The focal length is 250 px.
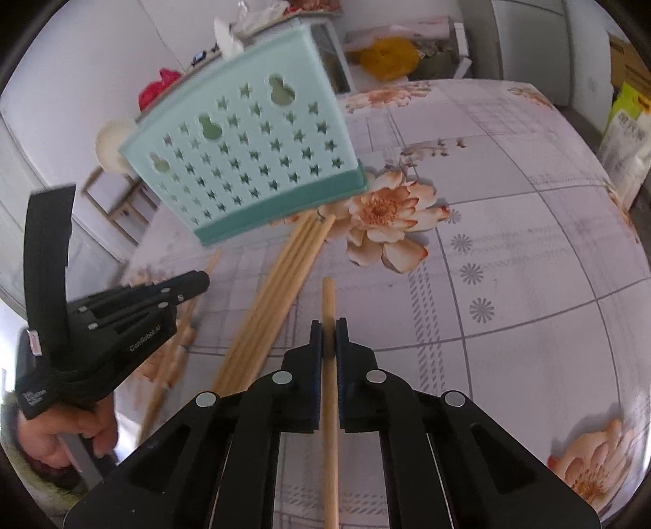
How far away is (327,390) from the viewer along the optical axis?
11.2cm

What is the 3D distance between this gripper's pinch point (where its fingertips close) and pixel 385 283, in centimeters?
4.7

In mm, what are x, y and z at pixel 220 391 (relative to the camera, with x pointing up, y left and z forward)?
(-83, 75, 140)

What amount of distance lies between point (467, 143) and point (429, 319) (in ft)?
0.63

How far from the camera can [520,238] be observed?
13.3cm

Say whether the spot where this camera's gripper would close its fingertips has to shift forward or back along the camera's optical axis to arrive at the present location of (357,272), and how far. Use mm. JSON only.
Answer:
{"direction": "forward", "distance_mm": 34}

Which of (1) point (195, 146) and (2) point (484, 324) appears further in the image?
(1) point (195, 146)

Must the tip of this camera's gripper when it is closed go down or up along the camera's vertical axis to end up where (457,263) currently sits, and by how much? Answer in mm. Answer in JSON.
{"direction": "up", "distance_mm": 39}

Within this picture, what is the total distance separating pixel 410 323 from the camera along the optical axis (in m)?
0.13

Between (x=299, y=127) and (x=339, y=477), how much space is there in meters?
0.22

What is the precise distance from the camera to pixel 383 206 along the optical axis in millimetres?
190

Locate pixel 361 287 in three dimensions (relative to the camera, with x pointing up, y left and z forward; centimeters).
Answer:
(-1.2, -1.8, 15.6)

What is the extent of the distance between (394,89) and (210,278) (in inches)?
15.66

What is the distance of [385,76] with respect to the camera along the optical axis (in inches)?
45.98

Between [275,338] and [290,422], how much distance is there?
97 millimetres

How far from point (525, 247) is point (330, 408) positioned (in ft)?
0.50

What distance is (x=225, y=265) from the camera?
0.705 feet

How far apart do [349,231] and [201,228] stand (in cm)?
15.3

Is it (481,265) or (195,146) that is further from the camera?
(195,146)

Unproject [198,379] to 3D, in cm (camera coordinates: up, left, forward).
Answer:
(-8.4, 10.1, 15.4)

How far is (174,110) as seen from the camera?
128 mm

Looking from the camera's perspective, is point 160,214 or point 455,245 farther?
point 160,214

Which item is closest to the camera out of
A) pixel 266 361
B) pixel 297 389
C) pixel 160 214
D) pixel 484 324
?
pixel 297 389

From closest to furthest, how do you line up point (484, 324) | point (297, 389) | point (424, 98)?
point (297, 389) → point (484, 324) → point (424, 98)

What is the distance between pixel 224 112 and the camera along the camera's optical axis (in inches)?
5.47

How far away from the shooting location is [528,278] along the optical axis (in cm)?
11.7

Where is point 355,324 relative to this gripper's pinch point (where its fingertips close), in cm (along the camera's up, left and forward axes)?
(0.3, -1.2, 1.4)
